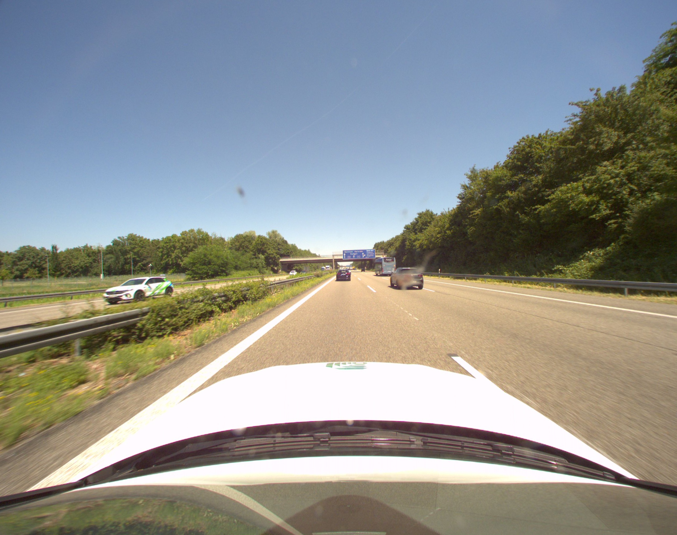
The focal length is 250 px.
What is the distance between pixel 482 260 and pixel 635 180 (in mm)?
17151

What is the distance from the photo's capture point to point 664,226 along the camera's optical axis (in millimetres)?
13796

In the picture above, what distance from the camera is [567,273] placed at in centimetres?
1854

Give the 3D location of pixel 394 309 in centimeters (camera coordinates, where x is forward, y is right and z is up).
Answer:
(917, 184, -157)

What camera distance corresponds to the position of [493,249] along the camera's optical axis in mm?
30638

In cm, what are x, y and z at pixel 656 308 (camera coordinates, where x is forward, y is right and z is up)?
(876, 1083, -144)

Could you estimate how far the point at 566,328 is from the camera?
6070 millimetres

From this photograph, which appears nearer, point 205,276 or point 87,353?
point 87,353

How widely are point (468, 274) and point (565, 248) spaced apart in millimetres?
11850

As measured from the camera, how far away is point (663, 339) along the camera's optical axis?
502 centimetres

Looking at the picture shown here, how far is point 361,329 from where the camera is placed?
6.38 meters

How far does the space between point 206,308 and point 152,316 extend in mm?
2164

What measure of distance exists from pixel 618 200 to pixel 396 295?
17.5m

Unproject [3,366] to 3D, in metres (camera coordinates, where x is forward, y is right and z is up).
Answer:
(4.20, -5.63, -1.64)

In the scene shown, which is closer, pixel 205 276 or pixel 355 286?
pixel 355 286

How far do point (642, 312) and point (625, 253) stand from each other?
12.0 m

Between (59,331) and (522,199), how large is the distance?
31435mm

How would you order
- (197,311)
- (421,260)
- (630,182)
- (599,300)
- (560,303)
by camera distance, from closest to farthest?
1. (197,311)
2. (560,303)
3. (599,300)
4. (630,182)
5. (421,260)

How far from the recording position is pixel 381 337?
559 centimetres

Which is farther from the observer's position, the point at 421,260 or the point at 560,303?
the point at 421,260

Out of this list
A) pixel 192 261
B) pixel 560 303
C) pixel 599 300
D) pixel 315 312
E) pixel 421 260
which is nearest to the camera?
pixel 315 312

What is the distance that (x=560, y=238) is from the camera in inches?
923

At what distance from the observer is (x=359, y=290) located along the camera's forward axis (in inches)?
696
